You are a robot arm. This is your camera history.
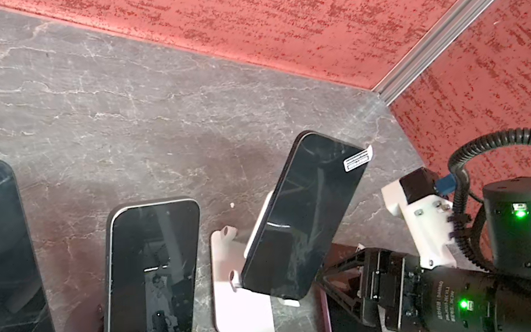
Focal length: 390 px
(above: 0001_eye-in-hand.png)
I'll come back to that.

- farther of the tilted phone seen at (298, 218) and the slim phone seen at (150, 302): tilted phone
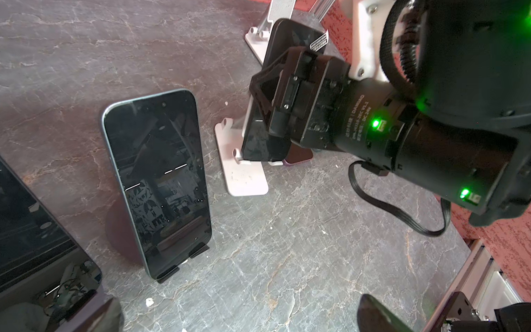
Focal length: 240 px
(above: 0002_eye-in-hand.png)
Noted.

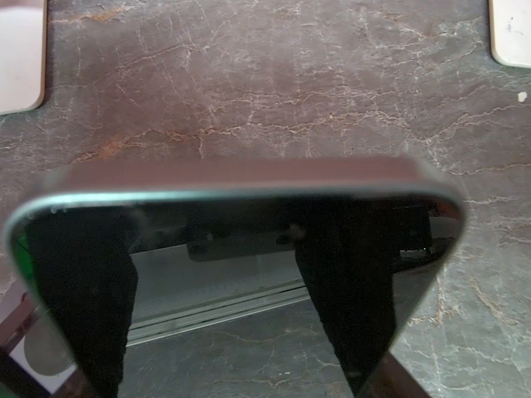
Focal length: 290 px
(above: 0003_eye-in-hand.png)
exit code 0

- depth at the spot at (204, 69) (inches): 7.8
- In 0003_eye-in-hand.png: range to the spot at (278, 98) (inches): 7.8
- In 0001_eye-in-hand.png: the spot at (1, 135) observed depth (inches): 14.2
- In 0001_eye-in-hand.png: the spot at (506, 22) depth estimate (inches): 32.0
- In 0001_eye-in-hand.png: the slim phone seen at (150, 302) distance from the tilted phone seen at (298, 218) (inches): 6.2
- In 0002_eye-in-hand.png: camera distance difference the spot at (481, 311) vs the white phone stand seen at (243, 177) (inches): 5.9
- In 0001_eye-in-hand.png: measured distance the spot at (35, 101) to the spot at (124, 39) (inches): 7.8
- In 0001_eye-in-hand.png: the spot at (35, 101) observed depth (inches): 16.1
